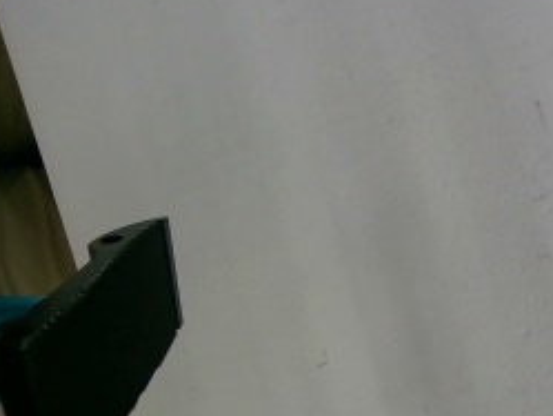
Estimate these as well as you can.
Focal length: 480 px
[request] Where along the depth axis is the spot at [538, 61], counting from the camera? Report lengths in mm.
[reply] Around 211 millimeters.
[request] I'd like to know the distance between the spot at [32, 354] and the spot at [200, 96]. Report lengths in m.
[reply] My estimate is 0.193 meters.
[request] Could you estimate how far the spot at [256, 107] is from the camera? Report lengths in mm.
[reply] 236 millimeters.
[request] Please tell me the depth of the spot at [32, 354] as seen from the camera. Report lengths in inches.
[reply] That's 2.5 inches.
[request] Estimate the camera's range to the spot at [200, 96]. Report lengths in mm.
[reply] Close to 242 millimeters.
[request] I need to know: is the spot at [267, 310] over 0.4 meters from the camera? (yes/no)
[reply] no
